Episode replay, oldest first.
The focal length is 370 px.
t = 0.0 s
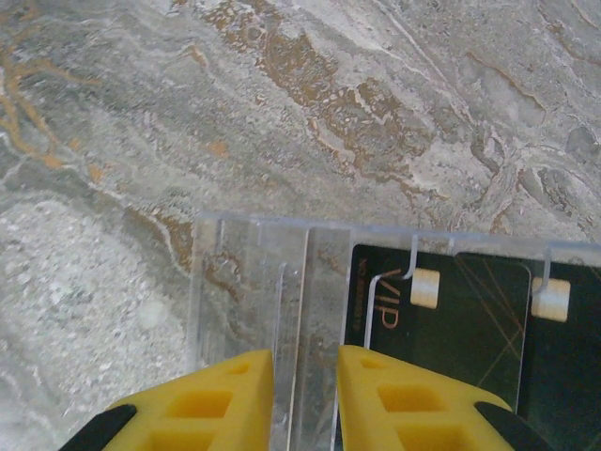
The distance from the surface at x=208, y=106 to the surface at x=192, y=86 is 1 centimetre.
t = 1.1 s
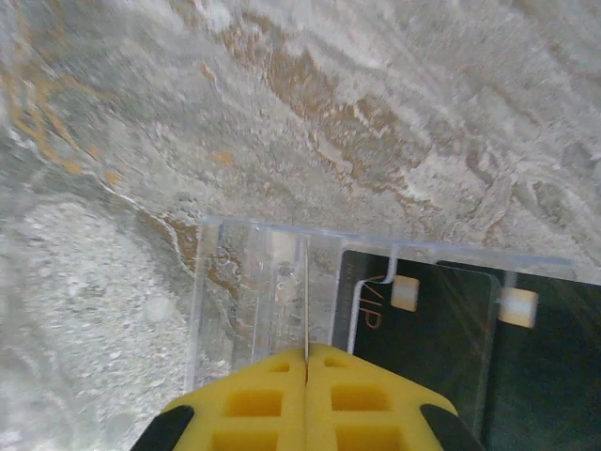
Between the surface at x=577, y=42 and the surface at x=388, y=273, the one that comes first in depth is the surface at x=388, y=273.
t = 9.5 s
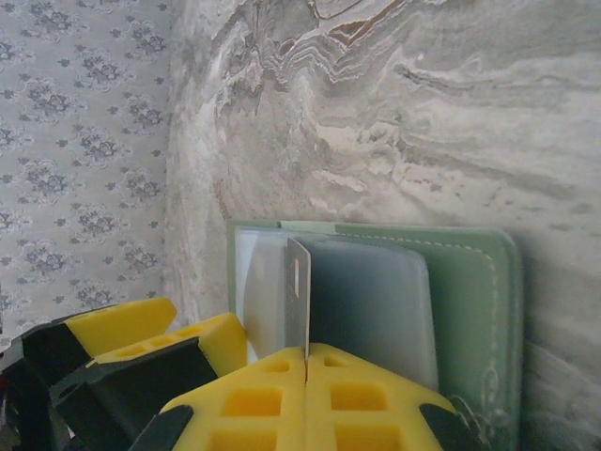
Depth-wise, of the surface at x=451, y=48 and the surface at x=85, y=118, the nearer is the surface at x=451, y=48.
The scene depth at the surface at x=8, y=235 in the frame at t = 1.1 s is 15 centimetres.
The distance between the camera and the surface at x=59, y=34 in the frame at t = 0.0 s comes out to 13 centimetres.
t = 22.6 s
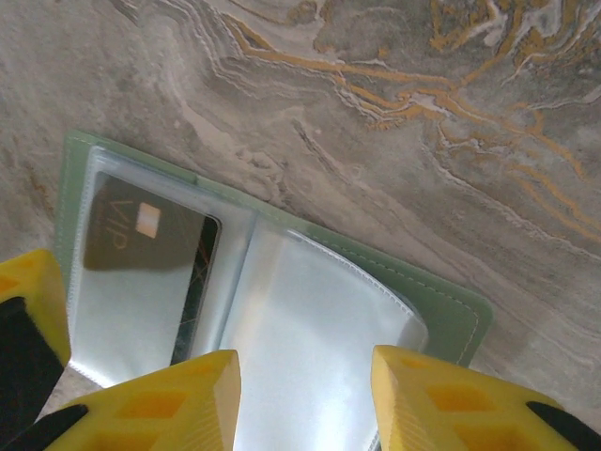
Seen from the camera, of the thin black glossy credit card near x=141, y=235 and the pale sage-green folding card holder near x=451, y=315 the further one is the thin black glossy credit card.
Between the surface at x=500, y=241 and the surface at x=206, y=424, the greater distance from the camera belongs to the surface at x=500, y=241.
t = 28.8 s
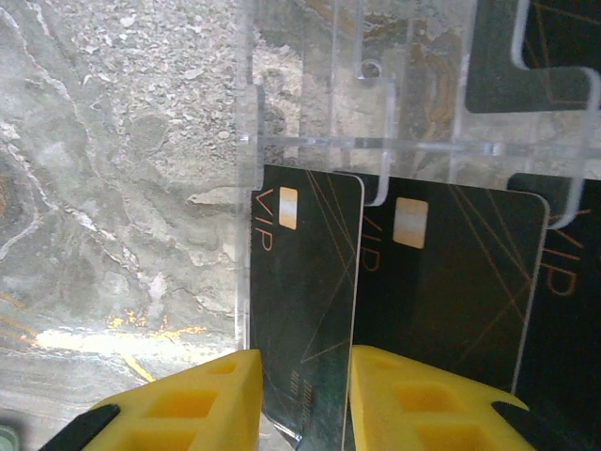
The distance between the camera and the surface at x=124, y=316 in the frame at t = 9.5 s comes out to 23 centimetres.
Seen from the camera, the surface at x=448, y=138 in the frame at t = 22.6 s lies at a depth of 10 centimetres.
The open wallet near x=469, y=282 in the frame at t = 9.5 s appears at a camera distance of 7 centimetres.
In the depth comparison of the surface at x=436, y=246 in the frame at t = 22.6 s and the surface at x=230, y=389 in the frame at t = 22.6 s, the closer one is the surface at x=230, y=389 in the frame at t = 22.6 s.
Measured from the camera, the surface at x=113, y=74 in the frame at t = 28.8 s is 11 centimetres away.
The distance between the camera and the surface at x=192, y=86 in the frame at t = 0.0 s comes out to 15 centimetres.
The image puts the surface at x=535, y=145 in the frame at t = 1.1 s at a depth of 23 centimetres.
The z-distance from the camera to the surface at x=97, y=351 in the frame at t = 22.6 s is 16 centimetres.
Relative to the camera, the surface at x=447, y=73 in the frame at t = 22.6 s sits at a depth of 10 centimetres.
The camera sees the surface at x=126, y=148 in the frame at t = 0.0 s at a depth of 14 centimetres.
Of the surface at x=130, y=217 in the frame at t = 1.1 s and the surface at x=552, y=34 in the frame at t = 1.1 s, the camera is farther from the surface at x=552, y=34 in the frame at t = 1.1 s.
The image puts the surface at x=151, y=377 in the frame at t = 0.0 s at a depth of 15 centimetres.
